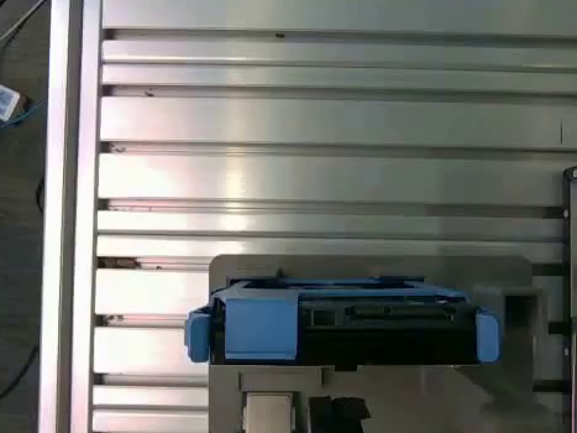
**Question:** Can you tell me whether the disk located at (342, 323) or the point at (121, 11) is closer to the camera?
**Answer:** The disk located at (342, 323).

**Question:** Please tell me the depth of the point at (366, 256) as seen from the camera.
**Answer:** About 329 mm.

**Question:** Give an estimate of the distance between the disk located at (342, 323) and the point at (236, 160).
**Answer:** About 190 mm.

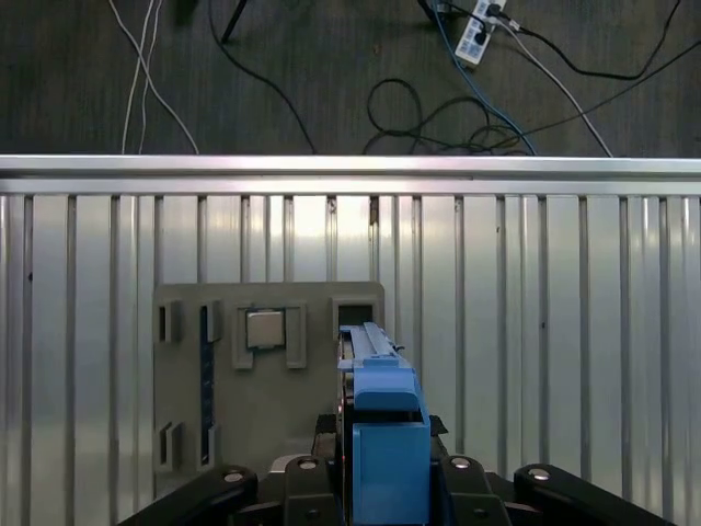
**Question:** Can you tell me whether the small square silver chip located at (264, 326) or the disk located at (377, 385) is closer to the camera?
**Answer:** The disk.

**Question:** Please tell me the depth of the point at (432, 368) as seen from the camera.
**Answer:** About 406 mm.

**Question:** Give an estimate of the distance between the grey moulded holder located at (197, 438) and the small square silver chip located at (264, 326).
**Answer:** About 111 mm.

